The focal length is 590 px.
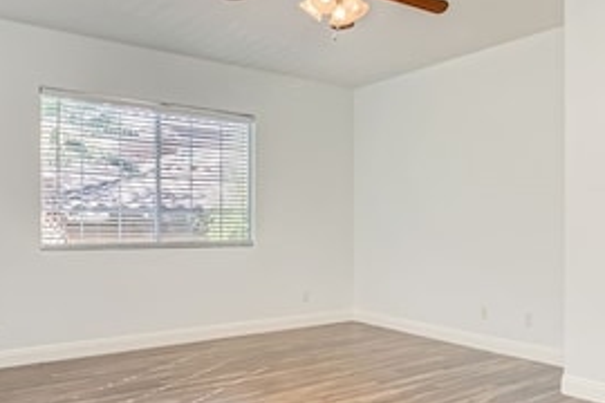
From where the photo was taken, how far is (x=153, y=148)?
625 cm

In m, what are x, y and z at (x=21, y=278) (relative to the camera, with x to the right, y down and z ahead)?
(-2.19, 0.66, 5.66)

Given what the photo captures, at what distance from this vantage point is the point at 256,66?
6.51 meters

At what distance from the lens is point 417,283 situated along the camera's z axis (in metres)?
6.18

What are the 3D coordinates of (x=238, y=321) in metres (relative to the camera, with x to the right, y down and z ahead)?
(-0.58, 1.27, 6.49)

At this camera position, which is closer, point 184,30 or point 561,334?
point 561,334

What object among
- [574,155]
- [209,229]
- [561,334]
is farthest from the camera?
[209,229]

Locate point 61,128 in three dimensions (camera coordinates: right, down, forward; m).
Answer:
(-1.96, -0.61, 5.89)

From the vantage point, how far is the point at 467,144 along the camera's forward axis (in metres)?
5.59

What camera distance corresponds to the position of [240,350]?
5.72m

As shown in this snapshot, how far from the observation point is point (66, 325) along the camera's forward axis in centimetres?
577

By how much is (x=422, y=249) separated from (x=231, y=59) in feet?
8.91

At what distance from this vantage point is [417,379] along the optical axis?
170 inches

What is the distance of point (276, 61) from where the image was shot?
6273 mm

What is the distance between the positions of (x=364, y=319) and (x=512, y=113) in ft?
10.2

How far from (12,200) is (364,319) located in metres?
3.58

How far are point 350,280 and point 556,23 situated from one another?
3902 millimetres

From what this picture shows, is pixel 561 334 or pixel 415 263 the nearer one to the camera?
pixel 561 334

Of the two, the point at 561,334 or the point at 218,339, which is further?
the point at 218,339

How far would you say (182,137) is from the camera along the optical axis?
21.0ft

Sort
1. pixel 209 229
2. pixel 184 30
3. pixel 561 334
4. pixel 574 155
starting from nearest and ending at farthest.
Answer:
pixel 574 155, pixel 561 334, pixel 184 30, pixel 209 229

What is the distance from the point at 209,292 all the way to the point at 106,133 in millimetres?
1770

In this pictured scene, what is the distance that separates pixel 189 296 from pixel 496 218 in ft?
10.3
